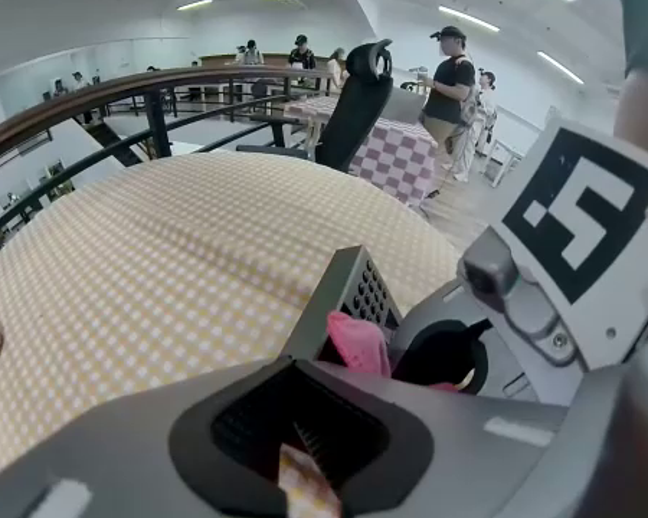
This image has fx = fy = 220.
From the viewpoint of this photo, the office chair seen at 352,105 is 90.8 centimetres away.
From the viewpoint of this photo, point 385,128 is 128.4 centimetres away.
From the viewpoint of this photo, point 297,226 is 38.6 centimetres away.
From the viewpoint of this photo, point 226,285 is 26.4 centimetres away.
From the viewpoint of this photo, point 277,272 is 29.5 centimetres away.
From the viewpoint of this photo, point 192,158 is 51.3 centimetres away.
